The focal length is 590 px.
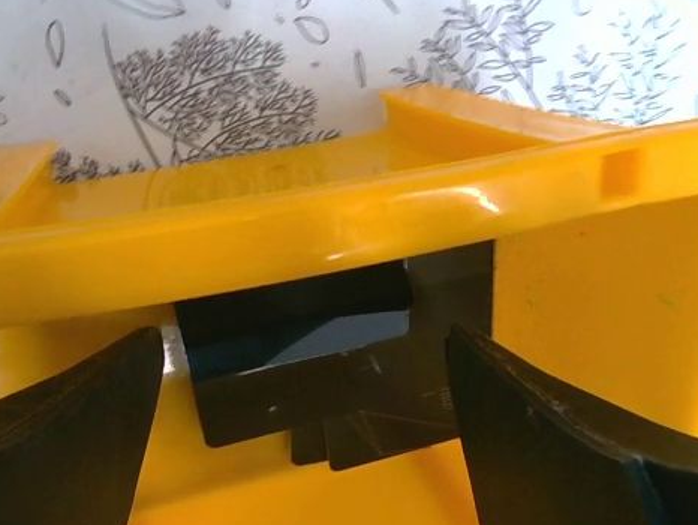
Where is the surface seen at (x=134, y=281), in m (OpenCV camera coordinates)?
(-0.024, 0.002, 0.065)

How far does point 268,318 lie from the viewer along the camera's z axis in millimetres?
148

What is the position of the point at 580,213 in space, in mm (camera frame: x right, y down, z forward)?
(31, -7, 82)

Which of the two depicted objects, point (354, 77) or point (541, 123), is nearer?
point (541, 123)

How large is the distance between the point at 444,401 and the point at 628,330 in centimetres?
7.0

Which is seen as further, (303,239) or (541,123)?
(541,123)

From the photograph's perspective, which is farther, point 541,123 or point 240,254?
point 541,123

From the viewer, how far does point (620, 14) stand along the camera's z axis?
0.163 metres

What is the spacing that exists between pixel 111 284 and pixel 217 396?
0.093 metres

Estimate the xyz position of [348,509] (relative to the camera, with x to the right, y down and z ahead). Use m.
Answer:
(0.000, 0.072, 0.171)

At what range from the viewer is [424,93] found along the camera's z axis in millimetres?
141

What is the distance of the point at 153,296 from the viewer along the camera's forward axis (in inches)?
2.63

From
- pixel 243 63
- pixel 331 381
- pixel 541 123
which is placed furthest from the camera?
pixel 331 381

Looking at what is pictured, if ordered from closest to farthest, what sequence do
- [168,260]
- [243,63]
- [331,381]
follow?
[168,260], [243,63], [331,381]

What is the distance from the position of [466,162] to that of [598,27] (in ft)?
0.370

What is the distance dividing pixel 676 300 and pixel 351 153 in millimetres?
72

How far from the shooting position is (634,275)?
0.116 m

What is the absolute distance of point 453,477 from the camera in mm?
181

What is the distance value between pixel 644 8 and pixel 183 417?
169mm

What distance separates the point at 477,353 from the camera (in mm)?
129

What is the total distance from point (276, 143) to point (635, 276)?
85 millimetres

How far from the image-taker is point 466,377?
5.37 inches

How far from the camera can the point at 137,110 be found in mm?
131
